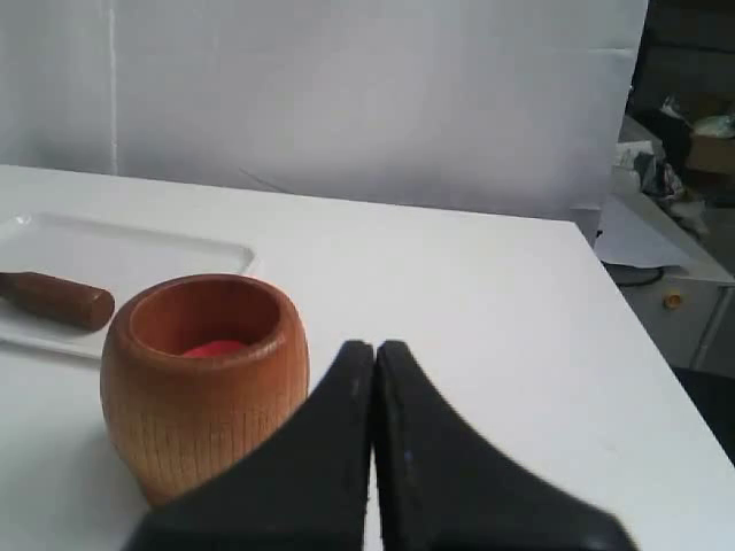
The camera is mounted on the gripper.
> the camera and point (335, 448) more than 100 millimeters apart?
nope
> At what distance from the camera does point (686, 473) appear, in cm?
Maybe 37 centimeters.
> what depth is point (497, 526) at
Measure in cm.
I'd say 5 centimeters.
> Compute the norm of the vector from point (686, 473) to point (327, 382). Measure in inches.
Around 14 inches.
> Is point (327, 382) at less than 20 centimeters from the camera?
yep
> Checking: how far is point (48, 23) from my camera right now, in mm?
Roughly 715 millimeters.
